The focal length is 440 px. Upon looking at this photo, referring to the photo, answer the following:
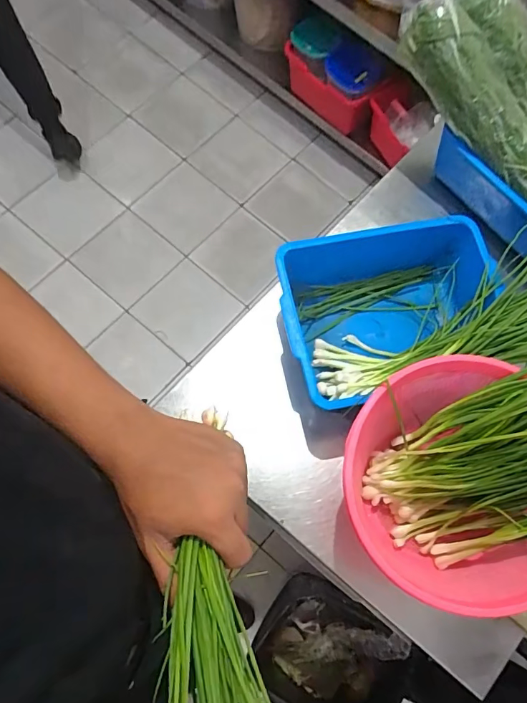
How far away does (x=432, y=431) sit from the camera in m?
0.550

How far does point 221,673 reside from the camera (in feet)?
0.853

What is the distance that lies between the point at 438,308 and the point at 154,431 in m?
0.520

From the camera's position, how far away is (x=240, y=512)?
329 millimetres

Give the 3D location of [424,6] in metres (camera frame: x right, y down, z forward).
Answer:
(0.218, -0.444, 0.662)

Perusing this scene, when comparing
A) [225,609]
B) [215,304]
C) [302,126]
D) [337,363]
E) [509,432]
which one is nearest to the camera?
[225,609]

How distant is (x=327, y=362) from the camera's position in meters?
0.663

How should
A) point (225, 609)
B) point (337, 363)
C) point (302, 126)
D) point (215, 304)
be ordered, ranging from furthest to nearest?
point (302, 126) > point (215, 304) > point (337, 363) > point (225, 609)

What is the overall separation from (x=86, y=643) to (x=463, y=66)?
795 millimetres

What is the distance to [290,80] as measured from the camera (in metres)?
1.871

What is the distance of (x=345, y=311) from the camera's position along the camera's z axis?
70.6 cm

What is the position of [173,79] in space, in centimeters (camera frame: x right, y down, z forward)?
(-35.7, -109.8, 215.7)

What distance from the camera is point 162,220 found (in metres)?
1.855

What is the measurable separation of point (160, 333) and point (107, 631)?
4.834ft

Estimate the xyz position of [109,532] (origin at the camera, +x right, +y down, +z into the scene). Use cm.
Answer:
(-11.0, 13.2, 31.2)

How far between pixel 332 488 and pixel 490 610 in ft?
0.834

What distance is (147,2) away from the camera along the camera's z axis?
2247 mm

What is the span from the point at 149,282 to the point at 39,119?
0.734 m

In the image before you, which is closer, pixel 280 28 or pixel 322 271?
pixel 322 271

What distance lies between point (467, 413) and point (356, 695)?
0.777 m

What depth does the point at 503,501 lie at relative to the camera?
1.588 feet

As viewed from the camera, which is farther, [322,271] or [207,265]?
[207,265]

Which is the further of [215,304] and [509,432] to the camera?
[215,304]
